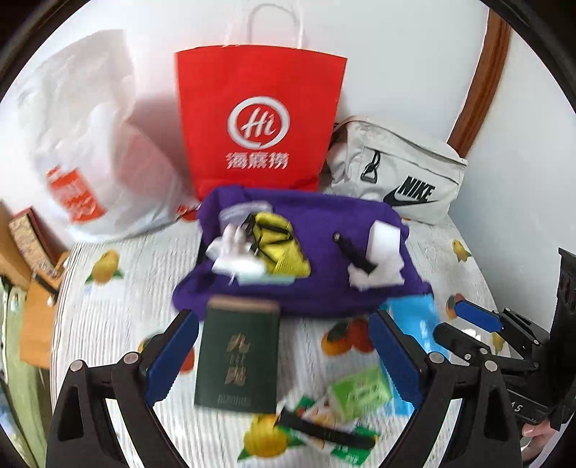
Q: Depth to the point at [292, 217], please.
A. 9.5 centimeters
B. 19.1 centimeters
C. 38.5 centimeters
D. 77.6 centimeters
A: C
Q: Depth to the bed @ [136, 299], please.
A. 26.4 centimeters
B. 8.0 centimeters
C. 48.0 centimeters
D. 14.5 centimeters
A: A
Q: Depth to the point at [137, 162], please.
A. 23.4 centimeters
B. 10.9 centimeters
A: A
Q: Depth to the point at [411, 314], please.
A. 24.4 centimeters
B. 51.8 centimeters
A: A
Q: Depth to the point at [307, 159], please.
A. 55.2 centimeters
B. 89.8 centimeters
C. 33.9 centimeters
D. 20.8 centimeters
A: C
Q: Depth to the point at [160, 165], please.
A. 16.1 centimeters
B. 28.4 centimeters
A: B
